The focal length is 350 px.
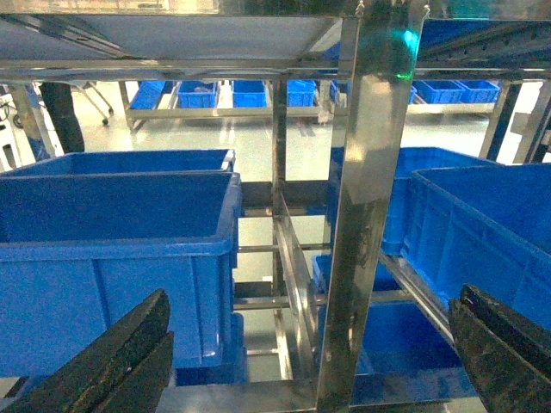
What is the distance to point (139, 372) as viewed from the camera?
8.2 centimetres

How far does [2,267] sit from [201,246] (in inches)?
8.06

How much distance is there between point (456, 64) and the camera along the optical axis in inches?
24.17

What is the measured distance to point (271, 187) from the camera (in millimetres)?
1082

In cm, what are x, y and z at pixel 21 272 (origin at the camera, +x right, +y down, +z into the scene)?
(-26.9, 5.9, 35.5)

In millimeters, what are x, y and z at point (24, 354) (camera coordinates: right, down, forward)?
(-298, 161, 398)

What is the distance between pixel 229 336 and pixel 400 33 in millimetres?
380

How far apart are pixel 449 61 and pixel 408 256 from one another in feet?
1.17

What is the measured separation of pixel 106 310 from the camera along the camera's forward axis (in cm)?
37.8

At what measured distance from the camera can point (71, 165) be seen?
2.931ft

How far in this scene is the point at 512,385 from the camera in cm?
7.9

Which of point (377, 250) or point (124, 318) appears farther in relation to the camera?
point (377, 250)

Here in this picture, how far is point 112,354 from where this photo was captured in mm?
72

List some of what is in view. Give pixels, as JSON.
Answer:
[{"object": "shelf post", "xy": [366, 215]}]

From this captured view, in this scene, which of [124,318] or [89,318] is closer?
[124,318]

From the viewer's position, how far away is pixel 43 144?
3.264 ft

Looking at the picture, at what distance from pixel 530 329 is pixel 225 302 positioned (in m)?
0.37

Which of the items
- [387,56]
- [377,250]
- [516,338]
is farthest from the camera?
[377,250]
